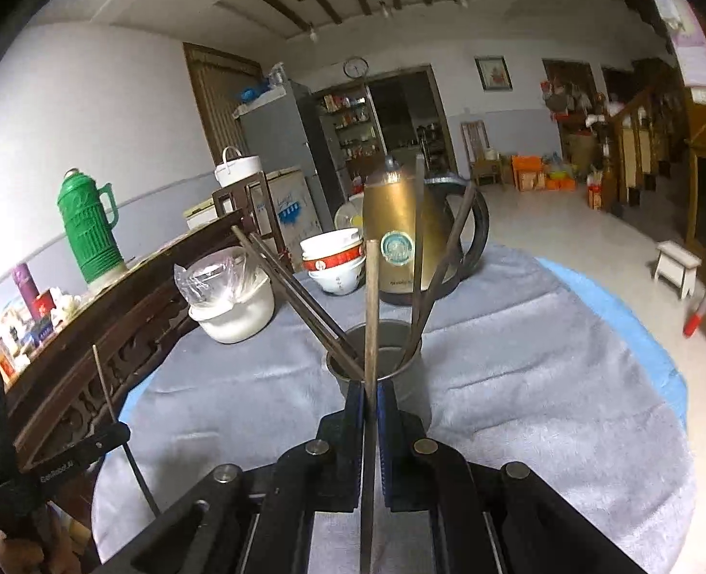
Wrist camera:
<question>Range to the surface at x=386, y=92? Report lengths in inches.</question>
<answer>154.8</answer>
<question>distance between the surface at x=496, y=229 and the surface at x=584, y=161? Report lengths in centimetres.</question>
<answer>264.4</answer>
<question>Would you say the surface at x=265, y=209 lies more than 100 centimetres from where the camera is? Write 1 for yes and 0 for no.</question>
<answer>1</answer>
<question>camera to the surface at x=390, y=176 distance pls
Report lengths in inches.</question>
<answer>16.4</answer>
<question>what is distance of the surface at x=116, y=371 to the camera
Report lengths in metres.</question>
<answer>0.447</answer>
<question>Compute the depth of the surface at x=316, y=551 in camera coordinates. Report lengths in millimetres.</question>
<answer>168</answer>
